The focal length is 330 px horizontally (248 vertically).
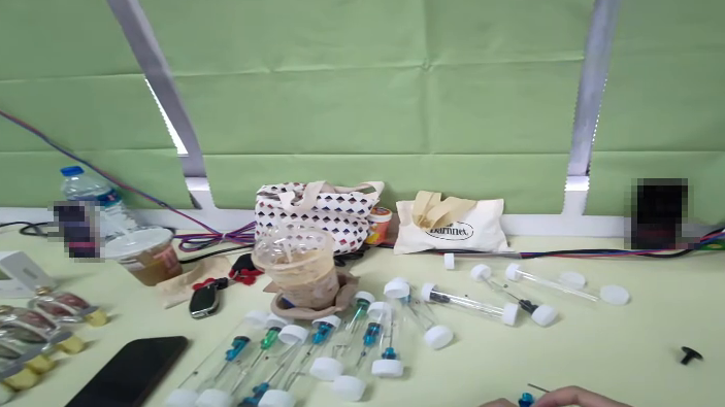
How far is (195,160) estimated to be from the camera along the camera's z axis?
2.726 feet

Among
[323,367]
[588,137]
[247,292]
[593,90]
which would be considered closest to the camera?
[323,367]

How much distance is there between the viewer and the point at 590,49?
1.381ft

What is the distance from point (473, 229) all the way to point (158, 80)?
0.713 meters

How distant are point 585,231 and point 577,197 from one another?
0.086m

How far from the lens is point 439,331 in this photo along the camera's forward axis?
0.408m

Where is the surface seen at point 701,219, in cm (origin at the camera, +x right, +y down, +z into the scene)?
(56.8, 3.9, 45.1)

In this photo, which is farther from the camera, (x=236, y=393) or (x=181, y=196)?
(x=181, y=196)

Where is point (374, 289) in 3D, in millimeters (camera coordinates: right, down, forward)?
(24, 173, 520)

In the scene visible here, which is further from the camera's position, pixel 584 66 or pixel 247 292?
pixel 247 292

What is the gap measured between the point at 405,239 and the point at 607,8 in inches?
22.34

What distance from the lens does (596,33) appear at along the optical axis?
1.335 ft

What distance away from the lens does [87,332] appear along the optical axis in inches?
23.08

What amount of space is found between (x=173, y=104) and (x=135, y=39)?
14.9 cm

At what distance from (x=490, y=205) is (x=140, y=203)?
2.594ft

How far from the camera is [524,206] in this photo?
0.554 meters

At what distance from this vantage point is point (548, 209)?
54.0 centimetres

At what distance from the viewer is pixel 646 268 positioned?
0.450 metres

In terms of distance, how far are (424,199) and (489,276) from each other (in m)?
0.201

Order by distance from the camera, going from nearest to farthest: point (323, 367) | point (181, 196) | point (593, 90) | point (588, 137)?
point (323, 367), point (593, 90), point (588, 137), point (181, 196)

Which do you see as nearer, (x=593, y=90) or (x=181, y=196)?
(x=593, y=90)

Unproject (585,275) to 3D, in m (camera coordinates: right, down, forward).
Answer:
(0.349, 0.152, 0.464)

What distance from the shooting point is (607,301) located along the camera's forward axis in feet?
1.360
